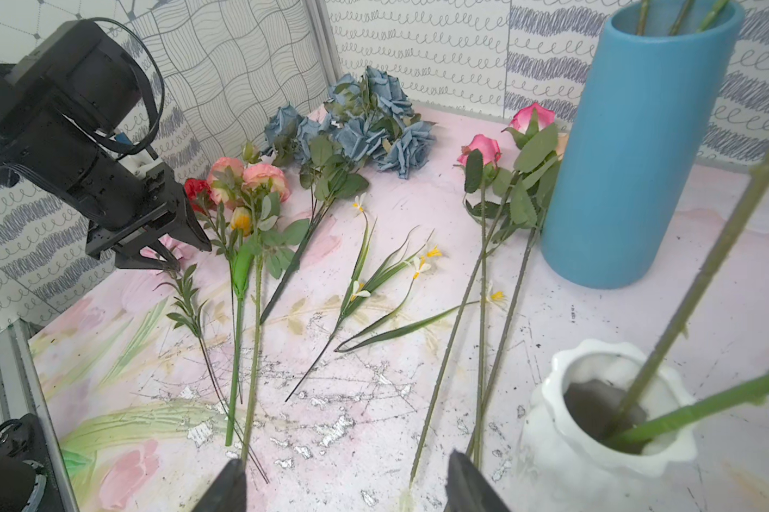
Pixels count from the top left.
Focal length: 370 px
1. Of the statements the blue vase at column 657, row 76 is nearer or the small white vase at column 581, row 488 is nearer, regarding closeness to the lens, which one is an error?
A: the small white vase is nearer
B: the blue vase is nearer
B
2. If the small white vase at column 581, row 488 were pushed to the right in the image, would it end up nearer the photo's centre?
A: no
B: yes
A
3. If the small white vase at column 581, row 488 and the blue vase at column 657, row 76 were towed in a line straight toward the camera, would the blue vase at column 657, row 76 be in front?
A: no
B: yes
A
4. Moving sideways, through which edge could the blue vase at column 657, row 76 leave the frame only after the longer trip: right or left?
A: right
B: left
B
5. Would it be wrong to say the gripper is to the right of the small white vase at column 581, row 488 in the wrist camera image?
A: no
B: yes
B
